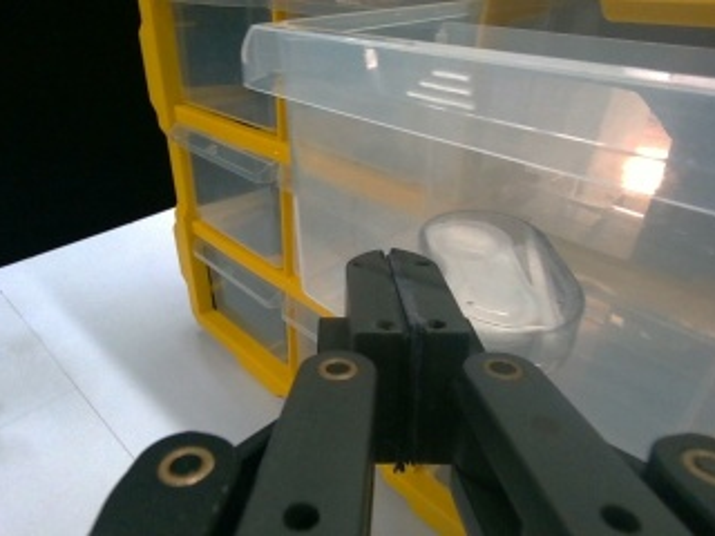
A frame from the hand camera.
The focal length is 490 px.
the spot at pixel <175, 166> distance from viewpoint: 38.1 cm
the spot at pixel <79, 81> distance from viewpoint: 114.7 cm
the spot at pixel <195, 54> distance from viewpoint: 31.9 cm
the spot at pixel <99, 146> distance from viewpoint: 124.3 cm
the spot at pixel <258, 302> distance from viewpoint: 38.9 cm
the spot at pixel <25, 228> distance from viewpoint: 120.1 cm
